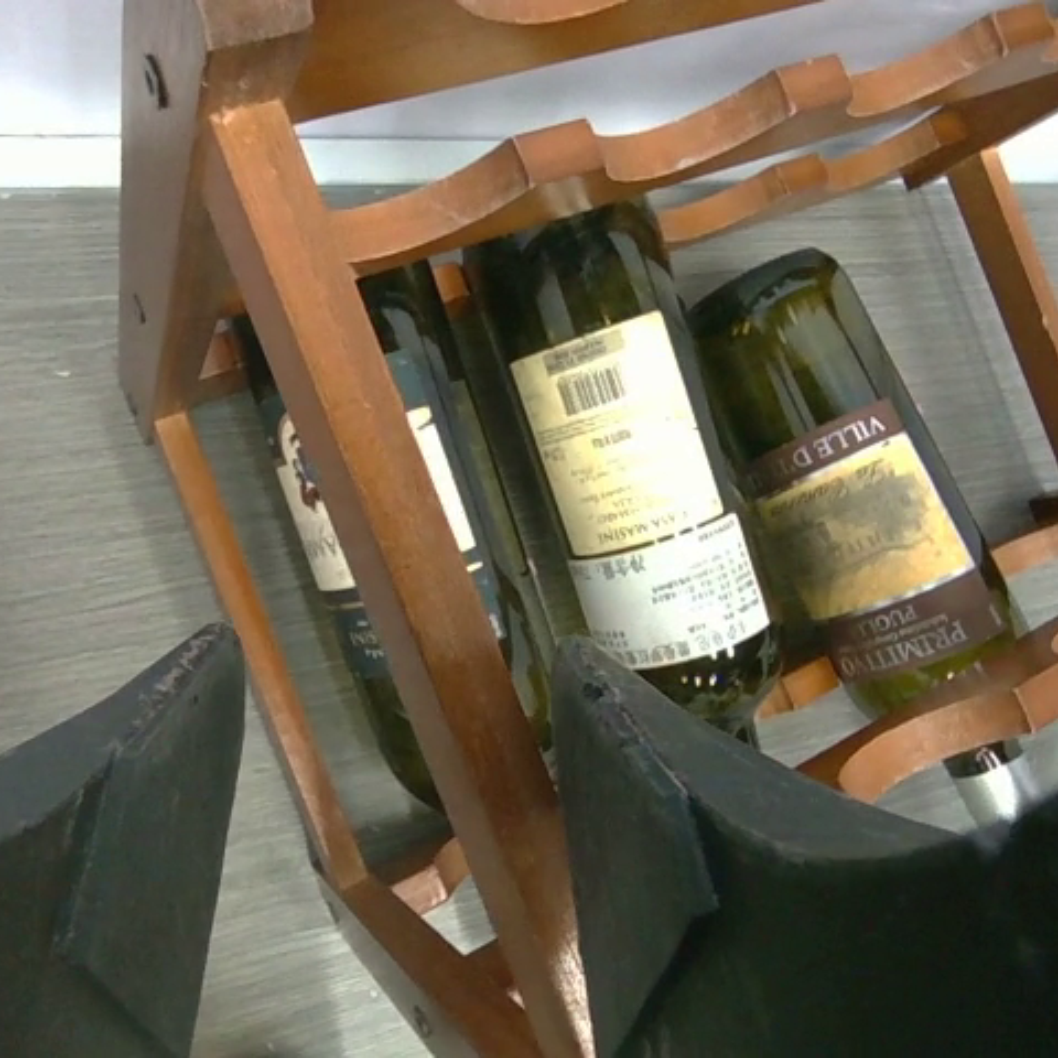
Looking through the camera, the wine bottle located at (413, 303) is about 316 mm away.
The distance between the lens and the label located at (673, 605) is 347 mm.
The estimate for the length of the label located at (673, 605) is 123 mm.
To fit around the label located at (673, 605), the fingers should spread 55 mm.
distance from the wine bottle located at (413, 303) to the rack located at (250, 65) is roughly 191 mm
